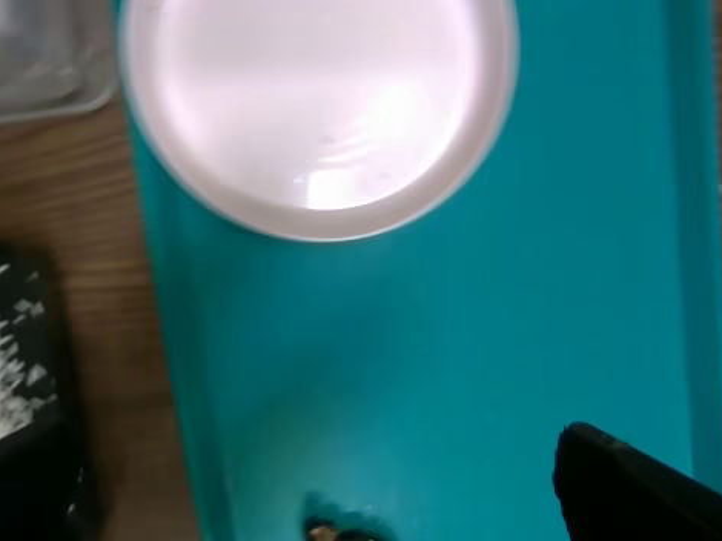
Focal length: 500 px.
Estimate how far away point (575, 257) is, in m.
0.279
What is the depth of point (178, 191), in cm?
25.5
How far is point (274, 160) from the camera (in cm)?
25.6
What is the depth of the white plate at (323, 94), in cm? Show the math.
Physical size ≈ 18.0 cm
Opposite edges: (137, 114), (504, 114)
Size in the image = 504 − 137 = 367 px
Distance = focal length × physical size / size in the image = 500 × 18.0 / 367 = 24.5 cm
